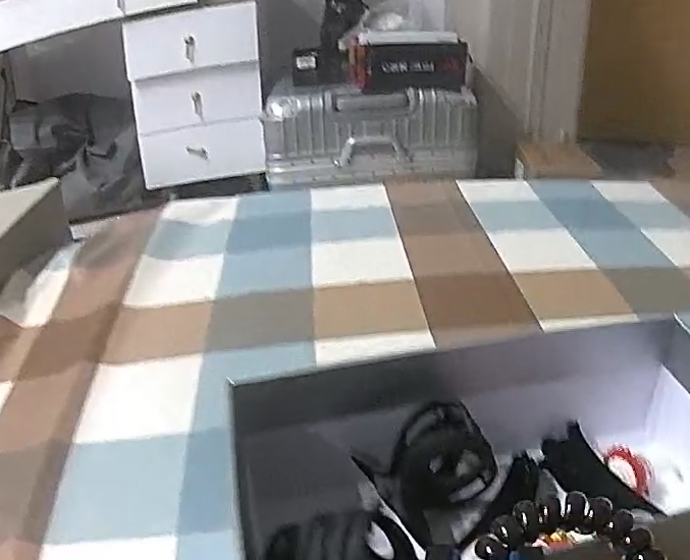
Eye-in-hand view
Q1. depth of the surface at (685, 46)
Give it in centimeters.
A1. The camera is 193.7 centimeters from the surface at (685, 46).

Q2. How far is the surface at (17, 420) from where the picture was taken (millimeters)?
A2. About 309 millimeters from the camera.

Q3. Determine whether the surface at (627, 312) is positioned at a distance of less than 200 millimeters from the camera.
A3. no

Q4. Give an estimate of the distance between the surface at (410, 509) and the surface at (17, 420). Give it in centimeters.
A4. About 23.1 centimeters.

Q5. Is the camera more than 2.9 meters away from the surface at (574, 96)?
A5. no

